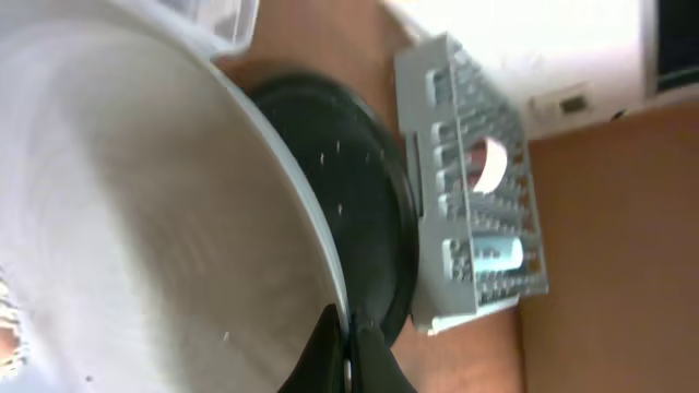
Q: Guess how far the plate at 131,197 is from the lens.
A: Around 130 mm.
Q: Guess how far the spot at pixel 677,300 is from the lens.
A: Around 774 mm.
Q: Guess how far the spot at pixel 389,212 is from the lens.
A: Around 547 mm.
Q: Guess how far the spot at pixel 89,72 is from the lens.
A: Around 114 mm.
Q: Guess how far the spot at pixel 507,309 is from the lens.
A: Around 913 mm.
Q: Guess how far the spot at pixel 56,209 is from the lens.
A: Around 128 mm.
